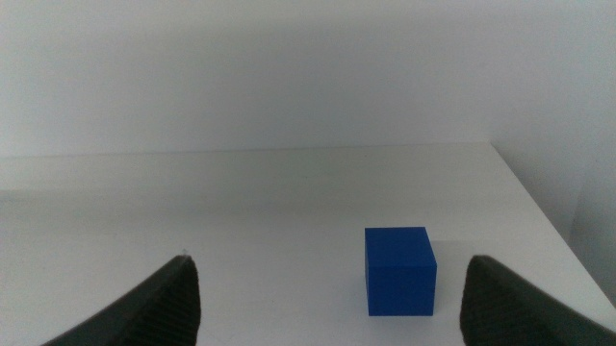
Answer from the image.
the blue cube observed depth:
12.6 inches
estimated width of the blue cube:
2.0 inches
